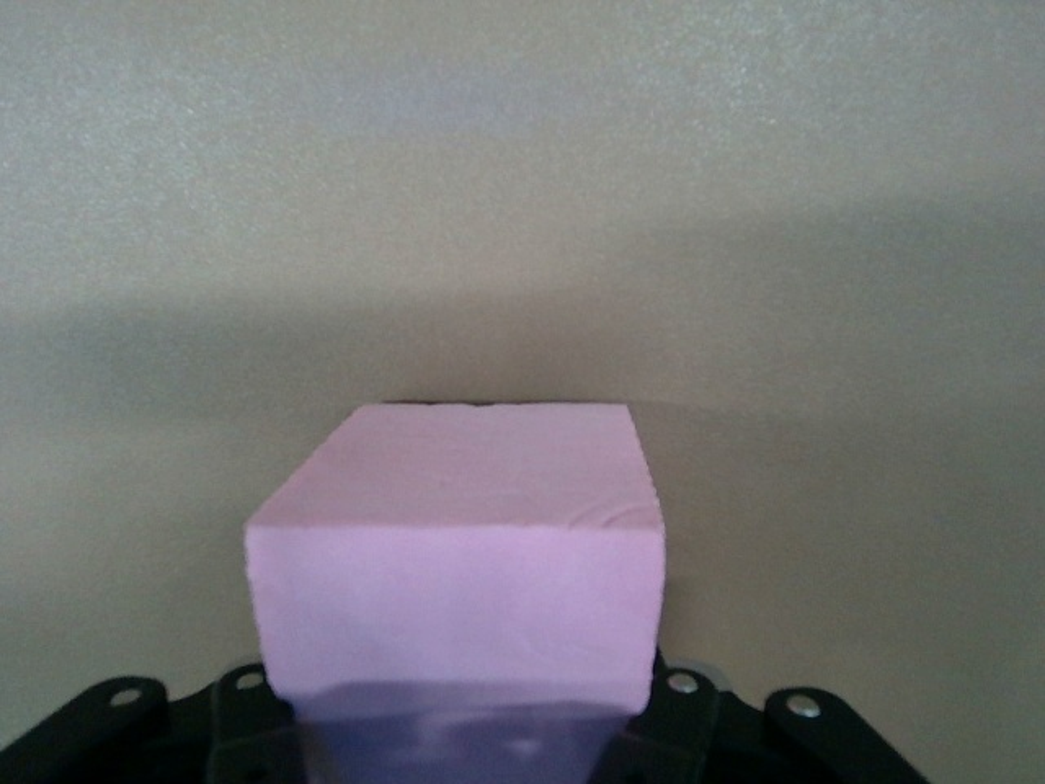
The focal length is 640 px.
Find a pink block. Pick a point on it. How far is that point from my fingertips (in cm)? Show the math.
Where the fingertips would meet: at (487, 638), depth ≈ 16.4 cm
Pink block: at (459, 556), depth ≈ 9.5 cm
Ahead = object depth − fingertip depth = 9.5 − 16.4 = -6.9 cm
Right of the fingertips ≈ 0.0 cm
Down from the fingertips ≈ -3.9 cm
Straight-line distance = √(ahead² + right² + down²) = √((-6.9)² + 0.0² + (-3.9)²) = 7.9 cm
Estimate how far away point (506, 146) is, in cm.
13.2
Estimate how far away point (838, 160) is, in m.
0.130
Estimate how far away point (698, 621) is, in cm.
16.5
